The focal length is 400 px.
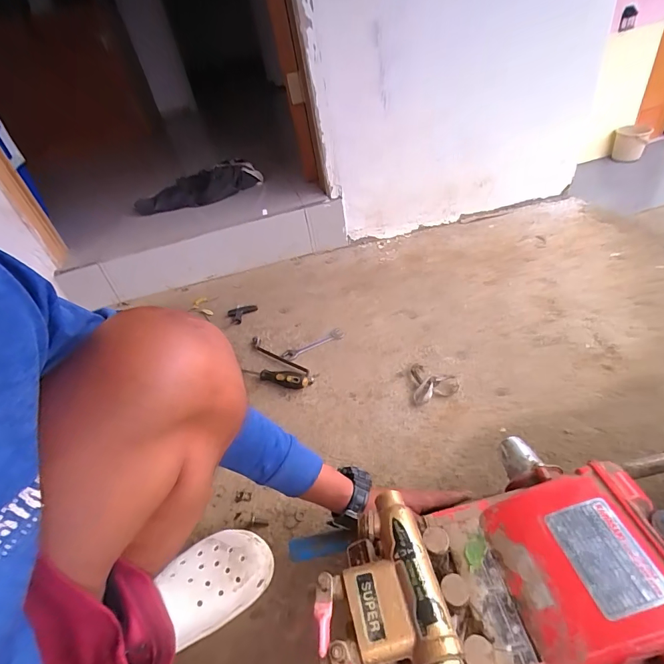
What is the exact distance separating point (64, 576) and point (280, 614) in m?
0.359

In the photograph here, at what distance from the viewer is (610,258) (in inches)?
43.18

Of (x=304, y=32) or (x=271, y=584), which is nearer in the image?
(x=271, y=584)

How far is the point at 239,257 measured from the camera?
4.312 ft

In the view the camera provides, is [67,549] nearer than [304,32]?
Yes

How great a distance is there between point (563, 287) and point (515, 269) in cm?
12.6

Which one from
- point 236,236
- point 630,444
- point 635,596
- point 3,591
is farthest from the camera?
point 236,236

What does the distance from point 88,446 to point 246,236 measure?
108.5 centimetres

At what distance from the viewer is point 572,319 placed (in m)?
0.919

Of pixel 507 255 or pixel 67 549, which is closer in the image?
pixel 67 549

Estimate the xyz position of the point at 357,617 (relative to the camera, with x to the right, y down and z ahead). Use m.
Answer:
(0.018, 0.200, 0.279)

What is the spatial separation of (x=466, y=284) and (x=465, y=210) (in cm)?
49.9

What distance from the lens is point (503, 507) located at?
0.378 meters

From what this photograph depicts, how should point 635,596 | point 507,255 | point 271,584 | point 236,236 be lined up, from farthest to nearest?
point 236,236
point 507,255
point 271,584
point 635,596

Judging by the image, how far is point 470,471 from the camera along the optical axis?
658 mm

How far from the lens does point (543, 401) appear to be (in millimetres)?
751

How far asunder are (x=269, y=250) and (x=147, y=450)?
1068mm

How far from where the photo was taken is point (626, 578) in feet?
1.016

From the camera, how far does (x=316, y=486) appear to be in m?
0.482

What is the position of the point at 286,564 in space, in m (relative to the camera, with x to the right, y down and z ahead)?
(-0.067, 0.342, 0.589)

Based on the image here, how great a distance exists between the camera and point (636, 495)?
0.353 meters

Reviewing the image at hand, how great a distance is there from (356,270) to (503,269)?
400mm

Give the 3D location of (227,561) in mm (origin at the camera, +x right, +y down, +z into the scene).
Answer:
(-144, 316, 550)
